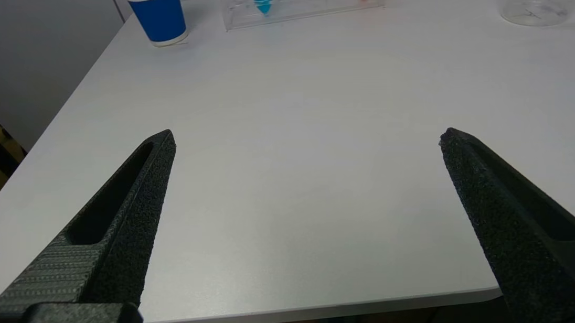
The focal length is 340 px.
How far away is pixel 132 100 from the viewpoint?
0.404m

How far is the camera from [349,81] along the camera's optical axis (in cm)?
37.0

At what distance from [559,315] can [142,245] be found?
0.312 ft

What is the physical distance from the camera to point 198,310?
0.215 metres

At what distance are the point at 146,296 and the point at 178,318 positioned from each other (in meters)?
0.030

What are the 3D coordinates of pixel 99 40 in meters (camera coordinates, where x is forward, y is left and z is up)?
(0.701, 0.401, 0.258)

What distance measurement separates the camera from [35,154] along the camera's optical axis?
0.356 m

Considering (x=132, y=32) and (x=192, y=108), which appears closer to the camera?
(x=192, y=108)

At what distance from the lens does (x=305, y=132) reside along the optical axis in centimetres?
31.9

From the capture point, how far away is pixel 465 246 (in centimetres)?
22.1

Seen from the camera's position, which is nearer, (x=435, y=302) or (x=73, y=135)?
(x=435, y=302)

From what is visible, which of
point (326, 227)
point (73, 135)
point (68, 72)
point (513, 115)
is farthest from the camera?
point (68, 72)

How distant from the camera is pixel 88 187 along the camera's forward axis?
30.8 cm

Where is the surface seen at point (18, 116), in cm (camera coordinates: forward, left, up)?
(83.7, 68.4, 11.5)

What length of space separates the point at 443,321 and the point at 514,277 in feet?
0.492

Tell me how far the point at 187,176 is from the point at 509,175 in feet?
0.838

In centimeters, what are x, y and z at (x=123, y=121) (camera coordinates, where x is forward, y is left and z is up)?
(37.5, 18.5, 4.5)

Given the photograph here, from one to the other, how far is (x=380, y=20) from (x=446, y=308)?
0.387 m

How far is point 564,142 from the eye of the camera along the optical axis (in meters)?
0.272

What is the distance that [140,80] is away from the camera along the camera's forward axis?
439 millimetres

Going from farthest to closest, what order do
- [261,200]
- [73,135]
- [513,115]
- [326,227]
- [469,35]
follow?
[469,35] > [73,135] > [513,115] > [261,200] > [326,227]

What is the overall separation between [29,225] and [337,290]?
10.35 inches

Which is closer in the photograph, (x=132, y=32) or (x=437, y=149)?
(x=437, y=149)
